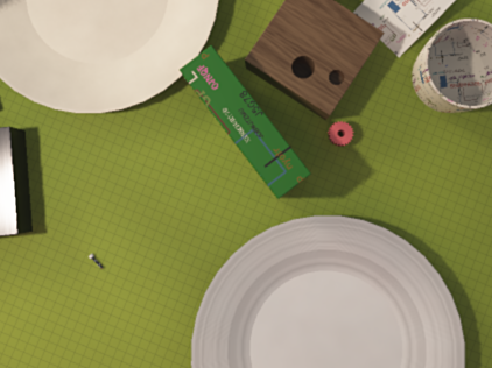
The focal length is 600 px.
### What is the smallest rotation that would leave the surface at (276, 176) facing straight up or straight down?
0°

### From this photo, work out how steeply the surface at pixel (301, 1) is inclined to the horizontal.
0°

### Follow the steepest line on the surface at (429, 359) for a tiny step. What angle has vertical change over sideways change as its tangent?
21°

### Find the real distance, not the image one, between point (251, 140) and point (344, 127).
4 inches

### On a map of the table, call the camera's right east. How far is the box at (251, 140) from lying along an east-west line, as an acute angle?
52°

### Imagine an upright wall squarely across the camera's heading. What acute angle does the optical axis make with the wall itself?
2°

